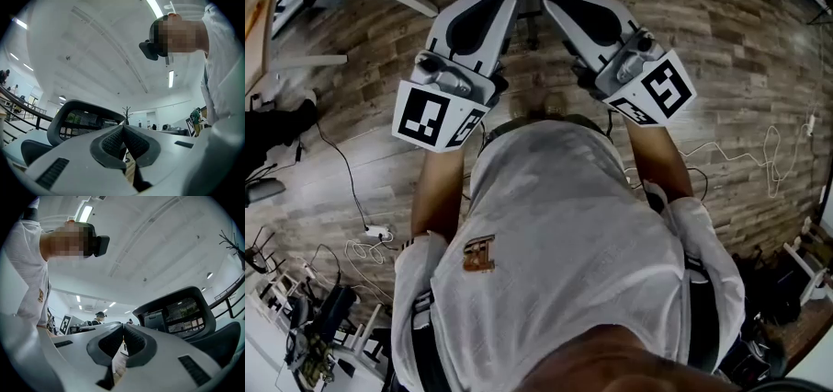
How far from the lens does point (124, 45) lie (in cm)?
195.0

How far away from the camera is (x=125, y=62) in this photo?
8.562ft

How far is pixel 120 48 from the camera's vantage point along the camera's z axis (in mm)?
2013
